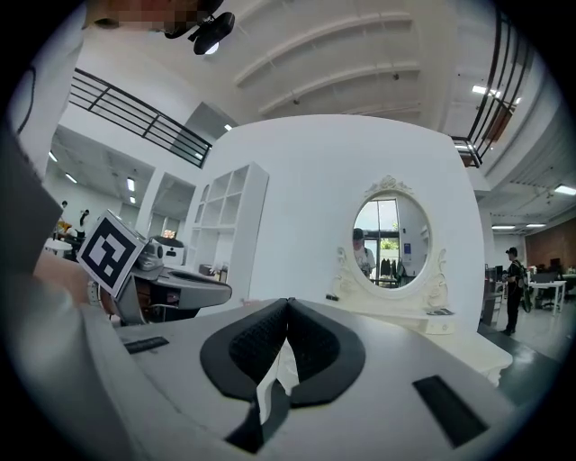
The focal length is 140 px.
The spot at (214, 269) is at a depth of 101.4 cm.
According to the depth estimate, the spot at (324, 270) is 82.5 cm from the camera.
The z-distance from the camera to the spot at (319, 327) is 7.2 cm.
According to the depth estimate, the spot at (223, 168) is 206.0 cm from the camera.
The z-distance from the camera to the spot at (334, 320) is 7.5 cm.
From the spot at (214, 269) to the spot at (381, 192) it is 132.9 cm.
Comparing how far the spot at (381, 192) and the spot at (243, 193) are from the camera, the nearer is the spot at (381, 192).
